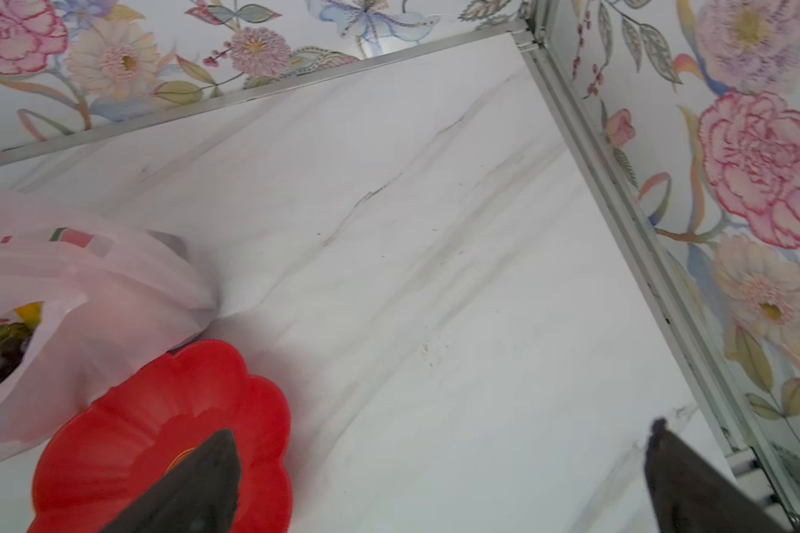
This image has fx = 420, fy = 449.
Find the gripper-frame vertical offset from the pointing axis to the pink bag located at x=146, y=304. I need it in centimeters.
Move the gripper 14.2 centimeters down.

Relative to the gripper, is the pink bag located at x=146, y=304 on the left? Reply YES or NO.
YES

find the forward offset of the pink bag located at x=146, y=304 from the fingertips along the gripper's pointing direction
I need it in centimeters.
Roughly 23.5 centimeters ahead of the tips.

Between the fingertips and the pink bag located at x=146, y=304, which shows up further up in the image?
In the image, the pink bag located at x=146, y=304 appears further up.

